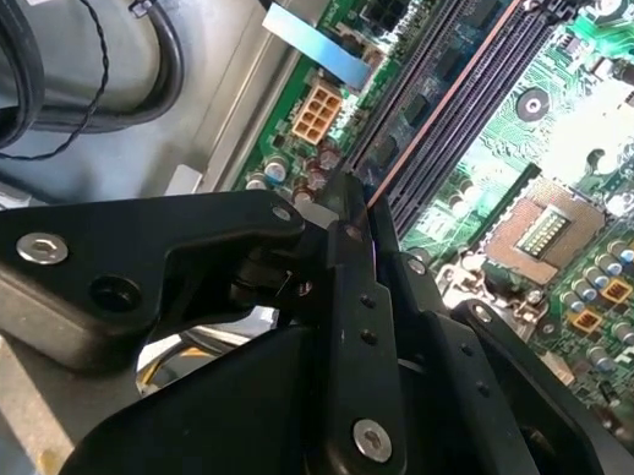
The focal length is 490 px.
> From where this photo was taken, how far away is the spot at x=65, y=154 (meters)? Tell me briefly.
From where the picture was taken, the spot at x=65, y=154 is about 0.191 m away.
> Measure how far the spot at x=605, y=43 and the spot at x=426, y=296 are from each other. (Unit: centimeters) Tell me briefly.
The spot at x=605, y=43 and the spot at x=426, y=296 are 11.8 cm apart.
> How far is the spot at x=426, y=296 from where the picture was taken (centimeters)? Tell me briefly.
The camera sees the spot at x=426, y=296 at a depth of 11.2 cm.
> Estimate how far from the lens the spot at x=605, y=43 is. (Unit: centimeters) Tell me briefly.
Along the camera's viewing axis, the spot at x=605, y=43 is 15.8 cm out.
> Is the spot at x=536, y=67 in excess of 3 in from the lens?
Yes
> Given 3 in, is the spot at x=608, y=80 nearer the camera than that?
No
